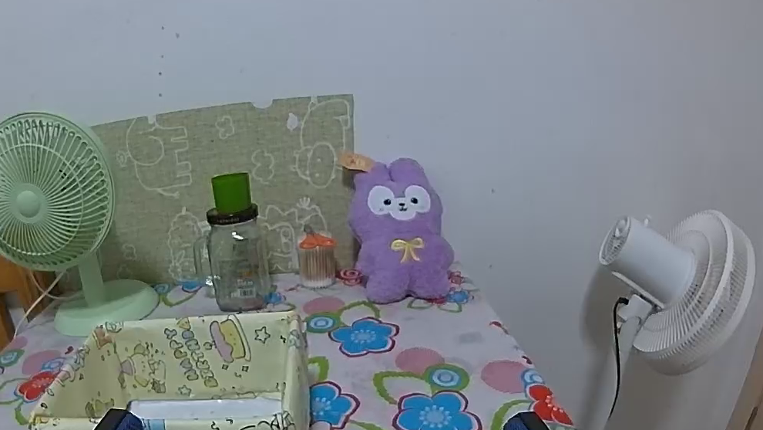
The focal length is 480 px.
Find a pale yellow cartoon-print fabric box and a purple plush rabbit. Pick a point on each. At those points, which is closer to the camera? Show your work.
Pale yellow cartoon-print fabric box: at (220, 360), depth ~ 43.0 cm
Purple plush rabbit: at (395, 207), depth ~ 65.9 cm
Depths: 43.0 < 65.9
Closer to the camera: pale yellow cartoon-print fabric box
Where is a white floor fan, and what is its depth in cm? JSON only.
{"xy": [691, 280], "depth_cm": 58.7}
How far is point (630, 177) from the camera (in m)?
0.741
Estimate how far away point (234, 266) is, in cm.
64.0
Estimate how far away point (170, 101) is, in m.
0.687
